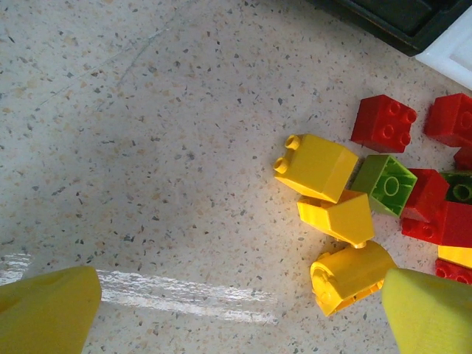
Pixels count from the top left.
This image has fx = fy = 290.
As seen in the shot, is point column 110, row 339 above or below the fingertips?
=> below
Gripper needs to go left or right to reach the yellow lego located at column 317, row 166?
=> right
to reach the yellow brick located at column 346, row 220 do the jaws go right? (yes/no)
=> yes
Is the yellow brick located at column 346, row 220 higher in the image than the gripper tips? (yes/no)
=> yes
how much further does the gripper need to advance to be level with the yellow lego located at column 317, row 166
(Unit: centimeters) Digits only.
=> 8.5
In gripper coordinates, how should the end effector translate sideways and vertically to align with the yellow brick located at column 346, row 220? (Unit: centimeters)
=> right: 6.3, then down: 2.7
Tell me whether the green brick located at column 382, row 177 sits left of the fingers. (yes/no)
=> no
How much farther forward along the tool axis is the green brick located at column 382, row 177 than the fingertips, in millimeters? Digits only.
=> 107
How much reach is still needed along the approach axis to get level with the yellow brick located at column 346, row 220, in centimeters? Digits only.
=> 7.2
